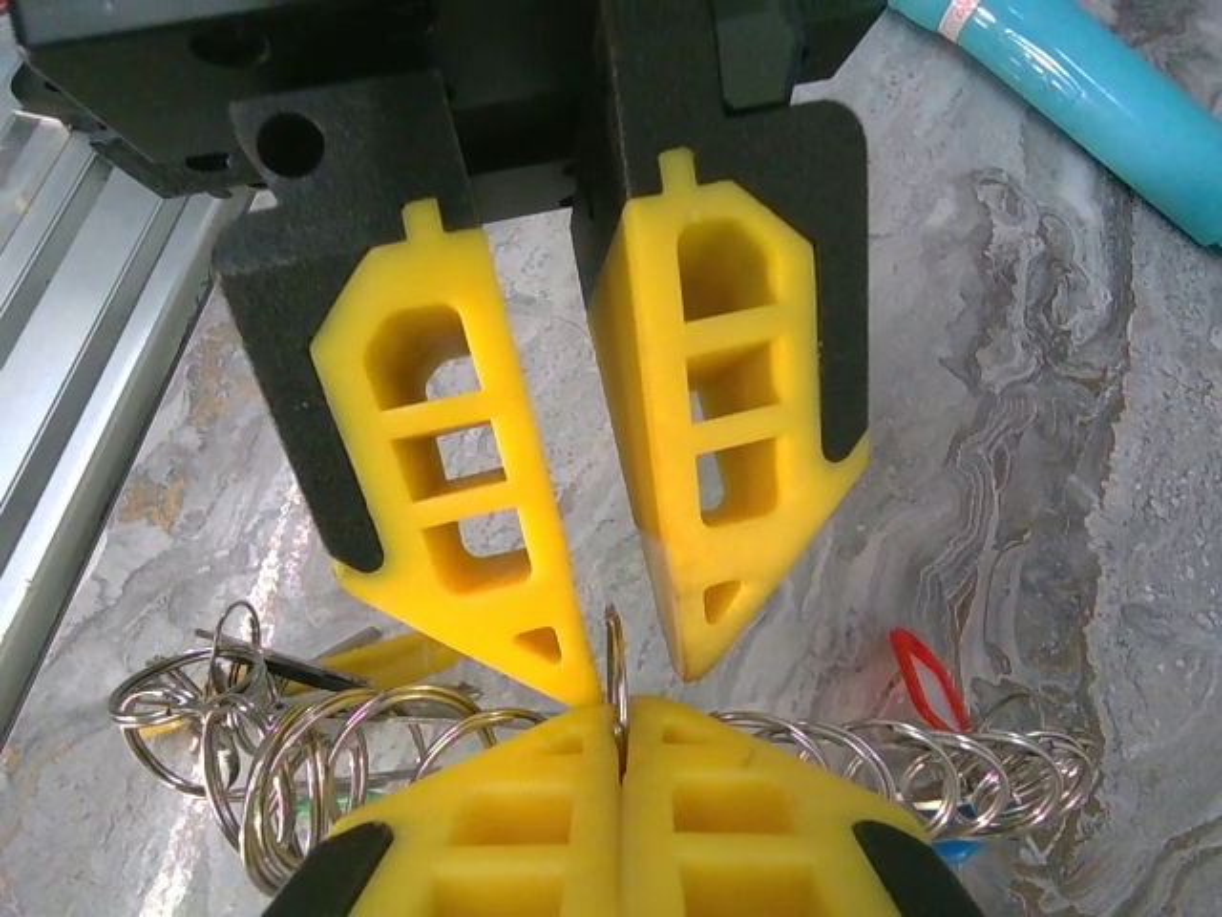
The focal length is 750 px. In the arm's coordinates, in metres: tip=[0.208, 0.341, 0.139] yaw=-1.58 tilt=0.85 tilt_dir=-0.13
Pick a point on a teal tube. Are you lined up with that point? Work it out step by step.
Teal tube: at (1051, 52)
Spot straight below the gripper: (560, 760)
Offset right in the image ≈ 0.187 m
Offset up in the image ≈ 0.254 m
Image right, in the arm's axes = (cos(yaw), sin(yaw)) = (cos(-1.58), sin(-1.58)) = (-0.009, -1.000)
Image up, in the arm's axes = (-sin(yaw), cos(yaw)) = (1.000, -0.009)
Move = offset right × image right + offset up × image up = 0.187 × (-0.009, -1.000) + 0.254 × (1.000, -0.009) = (0.252, -0.189) m
Target = tip + move = (0.208, 0.341) + (0.252, -0.189) = (0.460, 0.152) m
Length of the move = √(0.252² + (-0.189)²) = 0.315 m
Lined up (within 0.02 m)? 0.315 ≥ 0.02, so no
